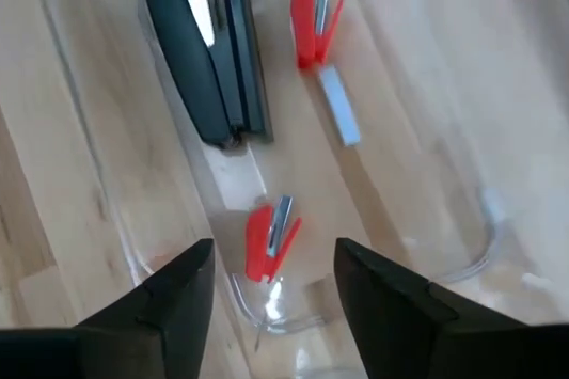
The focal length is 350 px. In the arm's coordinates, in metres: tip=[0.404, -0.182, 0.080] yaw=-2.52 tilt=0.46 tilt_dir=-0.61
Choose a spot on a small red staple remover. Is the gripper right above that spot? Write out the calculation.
Small red staple remover: at (267, 220)
Spot straight below the gripper: (289, 238)
Error right in the image ≈ -0.012 m
Error up in the image ≈ 0.010 m
Image right, in the arm's axes = (cos(yaw), sin(yaw)) = (cos(-2.52), sin(-2.52)) = (-0.813, -0.582)
Image up, in the arm's axes = (-sin(yaw), cos(yaw)) = (0.582, -0.813)
Move = error right * image right + error up * image up = -0.012 * (-0.813, -0.582) + 0.010 * (0.582, -0.813) = (0.016, -0.001) m
Target = tip + move = (0.404, -0.182) + (0.016, -0.001) = (0.420, -0.183) m
Distance to move = sqrt(0.016^2 + (-0.001)^2) = 0.016 m
Lined up (within 0.02 m)? 0.016 < 0.02, so yes
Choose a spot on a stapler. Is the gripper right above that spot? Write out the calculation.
Stapler: at (203, 30)
Spot straight below the gripper: (289, 238)
Error right in the image ≈ -0.040 m
Error up in the image ≈ 0.101 m
Image right, in the arm's axes = (cos(yaw), sin(yaw)) = (cos(-2.52), sin(-2.52)) = (-0.813, -0.582)
Image up, in the arm's axes = (-sin(yaw), cos(yaw)) = (0.582, -0.813)
Move = error right * image right + error up * image up = -0.040 * (-0.813, -0.582) + 0.101 * (0.582, -0.813) = (0.091, -0.059) m
Target = tip + move = (0.404, -0.182) + (0.091, -0.059) = (0.495, -0.241) m
Distance to move = sqrt(0.091^2 + (-0.059)^2) = 0.108 m
Lined up (within 0.02 m)? 0.108 >= 0.02, so no
